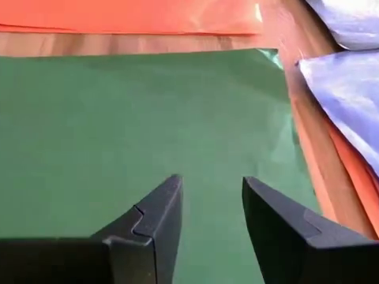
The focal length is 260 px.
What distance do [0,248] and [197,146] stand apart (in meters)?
0.171

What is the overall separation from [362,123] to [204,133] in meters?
0.139

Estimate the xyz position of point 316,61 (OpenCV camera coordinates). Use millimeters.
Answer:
(125, -79, 250)

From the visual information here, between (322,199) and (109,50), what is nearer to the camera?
(322,199)

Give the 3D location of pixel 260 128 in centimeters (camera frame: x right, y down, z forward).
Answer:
(5.9, -1.1, 21.2)

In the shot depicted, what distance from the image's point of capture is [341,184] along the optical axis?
194mm

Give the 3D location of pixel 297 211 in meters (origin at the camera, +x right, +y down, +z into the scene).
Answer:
(0.031, 0.020, 0.072)

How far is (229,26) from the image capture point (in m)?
0.273

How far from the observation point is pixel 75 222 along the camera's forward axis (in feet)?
0.554

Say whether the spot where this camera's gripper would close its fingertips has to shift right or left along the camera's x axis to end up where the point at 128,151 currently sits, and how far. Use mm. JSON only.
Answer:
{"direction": "left", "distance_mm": 58}

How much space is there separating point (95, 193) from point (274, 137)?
145mm

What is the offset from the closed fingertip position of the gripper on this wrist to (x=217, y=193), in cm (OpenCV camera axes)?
(0.9, 1.8, 7.5)

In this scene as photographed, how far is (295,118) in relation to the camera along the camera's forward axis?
0.220 meters

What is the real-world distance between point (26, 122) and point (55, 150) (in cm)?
3.7

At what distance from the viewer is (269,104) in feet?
0.739

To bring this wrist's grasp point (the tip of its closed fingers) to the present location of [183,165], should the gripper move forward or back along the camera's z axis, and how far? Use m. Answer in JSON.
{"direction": "forward", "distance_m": 0.084}

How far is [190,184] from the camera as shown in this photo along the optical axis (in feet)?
0.610

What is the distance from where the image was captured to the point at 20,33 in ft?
0.817

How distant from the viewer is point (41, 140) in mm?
196

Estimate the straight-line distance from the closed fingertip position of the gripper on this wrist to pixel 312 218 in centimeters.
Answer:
4.7

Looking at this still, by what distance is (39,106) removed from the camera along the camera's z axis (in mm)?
210

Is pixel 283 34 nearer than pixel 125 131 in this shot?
No

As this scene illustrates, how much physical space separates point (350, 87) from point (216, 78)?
0.415 ft

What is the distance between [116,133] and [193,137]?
6.1cm
